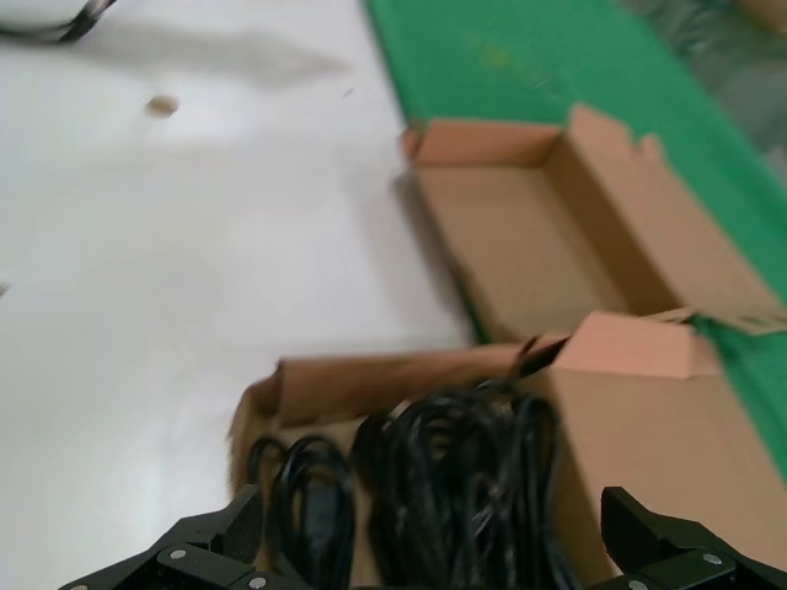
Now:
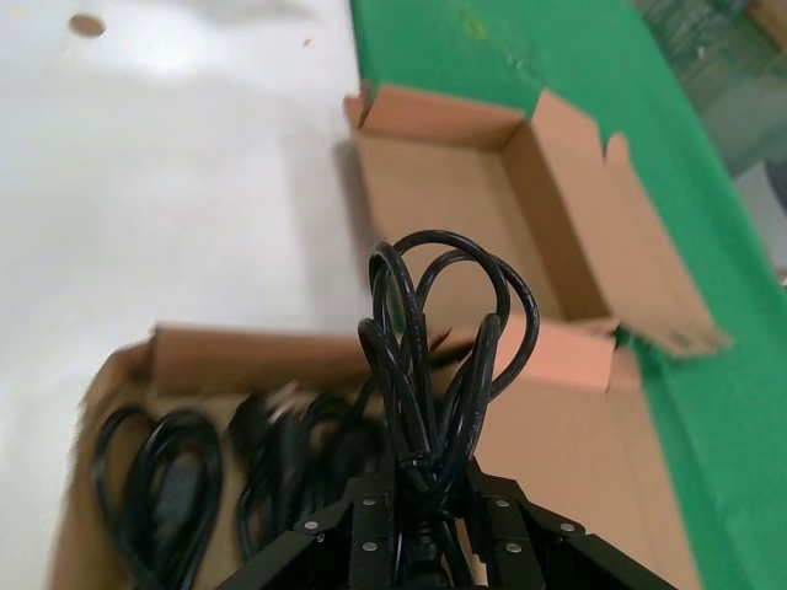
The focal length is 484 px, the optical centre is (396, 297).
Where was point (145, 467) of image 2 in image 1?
[286, 492]
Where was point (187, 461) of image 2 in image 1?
[320, 484]
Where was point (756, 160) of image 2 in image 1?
[778, 136]
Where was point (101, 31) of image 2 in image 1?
[175, 109]
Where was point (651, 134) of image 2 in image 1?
[678, 130]
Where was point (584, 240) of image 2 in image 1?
[641, 236]
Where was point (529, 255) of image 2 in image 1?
[588, 258]
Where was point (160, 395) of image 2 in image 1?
[284, 424]
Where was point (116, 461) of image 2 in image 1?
[261, 489]
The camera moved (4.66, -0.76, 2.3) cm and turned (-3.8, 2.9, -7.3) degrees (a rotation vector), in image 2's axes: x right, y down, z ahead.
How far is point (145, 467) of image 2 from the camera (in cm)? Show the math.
In image 1: (286, 492)
Lens distortion: small
Without the rotation = (286, 492) rotated by (3.8, -2.9, 7.3) degrees = (241, 441)
Shift in x = 241 − 145 = 96 px
Pixels from centre = 241 − 396 = -155 px
Depth = (focal length × move right − pixels from centre × move ahead) / shift = (484 × 4.66 − (-155) × 2.3) / 96 = (2255.44 − (-356.5)) / 96 = 2611.94 / 96 = 27.2 cm
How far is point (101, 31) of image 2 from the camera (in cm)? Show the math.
In image 1: (175, 109)
Lens distortion: small
Without the rotation = (175, 109) rotated by (3.8, -2.9, 7.3) degrees = (167, 36)
Shift in x = 167 − 101 = 66 px
Pixels from centre = 167 − 396 = -229 px
Depth = (focal length × move right − pixels from centre × move ahead) / shift = (484 × 4.66 − (-229) × 2.3) / 66 = (2255.44 − (-526.7)) / 66 = 2782.14 / 66 = 42.2 cm
